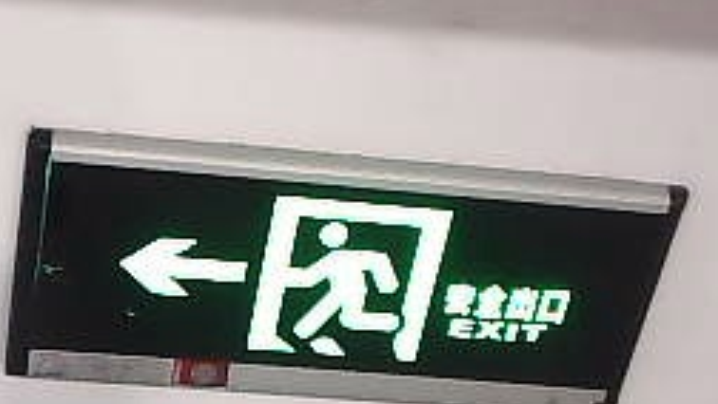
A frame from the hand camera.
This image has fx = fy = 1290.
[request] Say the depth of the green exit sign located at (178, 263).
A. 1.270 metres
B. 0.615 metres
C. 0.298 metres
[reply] B
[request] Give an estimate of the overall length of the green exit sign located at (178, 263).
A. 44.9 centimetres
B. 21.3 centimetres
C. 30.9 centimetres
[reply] C
